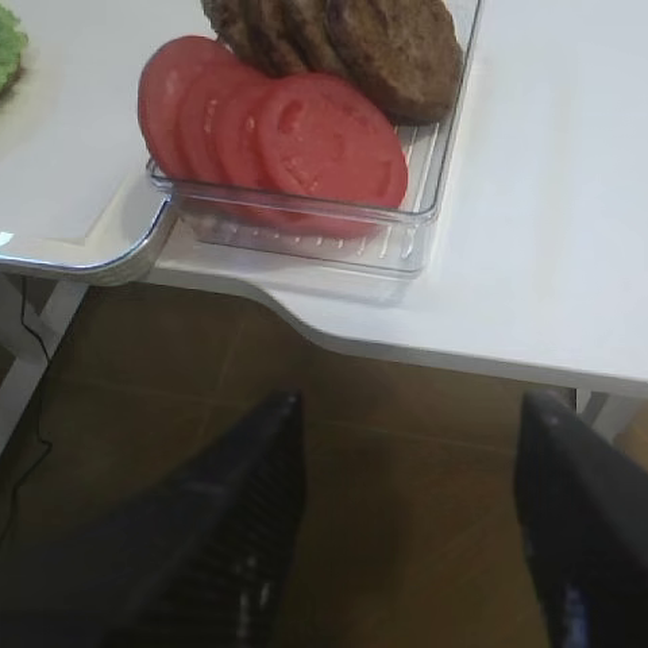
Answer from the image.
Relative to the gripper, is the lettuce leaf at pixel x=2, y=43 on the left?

yep

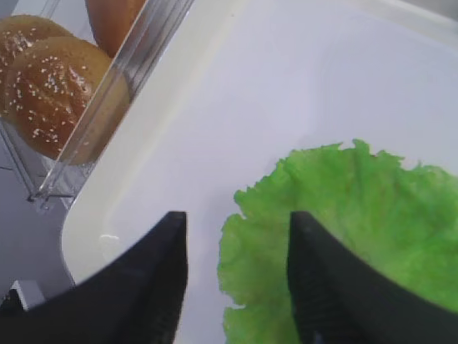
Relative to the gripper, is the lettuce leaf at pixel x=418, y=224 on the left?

nope

